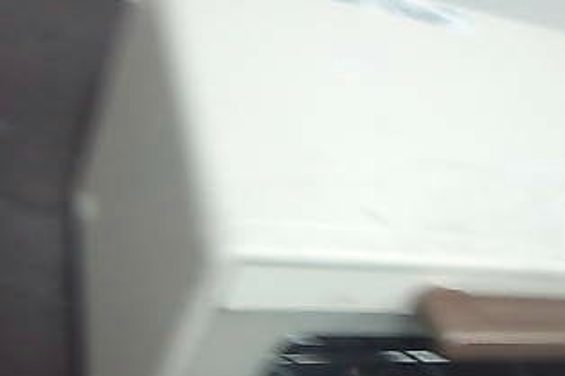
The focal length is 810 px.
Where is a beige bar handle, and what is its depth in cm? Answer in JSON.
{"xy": [474, 326], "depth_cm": 29.3}
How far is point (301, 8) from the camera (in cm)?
38.9
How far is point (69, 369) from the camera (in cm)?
43.7
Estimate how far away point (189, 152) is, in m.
0.290
